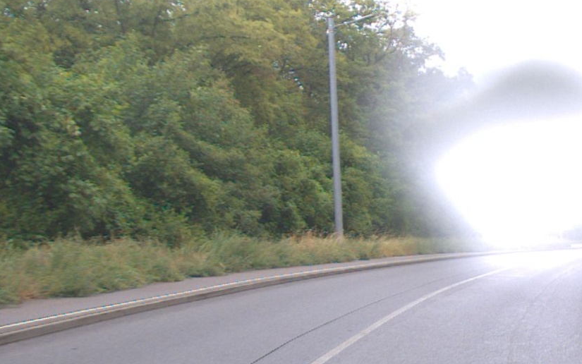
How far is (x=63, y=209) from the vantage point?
1065 inches

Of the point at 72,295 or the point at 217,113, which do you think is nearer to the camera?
the point at 72,295

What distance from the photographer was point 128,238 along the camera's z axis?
1162 inches

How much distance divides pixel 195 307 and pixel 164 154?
575 inches

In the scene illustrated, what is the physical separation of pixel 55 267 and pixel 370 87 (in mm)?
58216

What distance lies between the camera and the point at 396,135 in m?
73.6

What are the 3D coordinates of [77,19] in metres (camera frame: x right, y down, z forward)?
(-9.82, -7.16, 54.41)

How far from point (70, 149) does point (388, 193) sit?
1480 inches

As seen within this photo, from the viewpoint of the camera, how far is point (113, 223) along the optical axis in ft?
99.4

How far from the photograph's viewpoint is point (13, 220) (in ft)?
88.1

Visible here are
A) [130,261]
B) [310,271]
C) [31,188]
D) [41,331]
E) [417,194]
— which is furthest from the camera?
[417,194]

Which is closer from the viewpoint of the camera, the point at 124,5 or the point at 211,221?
the point at 211,221

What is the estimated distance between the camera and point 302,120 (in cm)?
5503

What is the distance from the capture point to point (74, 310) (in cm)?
1778

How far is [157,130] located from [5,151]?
707 centimetres

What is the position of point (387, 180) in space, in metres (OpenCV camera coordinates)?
(5.45, -0.10, 63.89)

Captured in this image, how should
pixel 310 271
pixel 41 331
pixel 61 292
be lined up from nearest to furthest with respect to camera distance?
pixel 41 331, pixel 61 292, pixel 310 271

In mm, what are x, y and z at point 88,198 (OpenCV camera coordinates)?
(-4543, 367, 26385)

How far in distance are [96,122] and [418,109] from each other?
5189cm

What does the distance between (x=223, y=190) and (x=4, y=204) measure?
33.5ft

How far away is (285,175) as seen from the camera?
46.3 metres

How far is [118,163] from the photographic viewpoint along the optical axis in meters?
28.0
